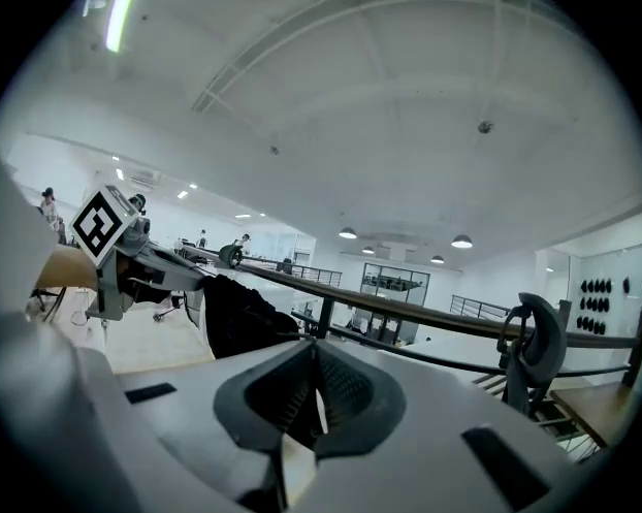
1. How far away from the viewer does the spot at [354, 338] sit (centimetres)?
75.5 cm
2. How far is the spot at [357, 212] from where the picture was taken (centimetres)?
479.7 cm
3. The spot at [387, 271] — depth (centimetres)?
685.7 cm
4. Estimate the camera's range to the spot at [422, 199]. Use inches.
133.0 in
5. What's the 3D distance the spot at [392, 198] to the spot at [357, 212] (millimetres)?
1284 mm
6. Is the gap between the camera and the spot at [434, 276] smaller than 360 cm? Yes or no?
no
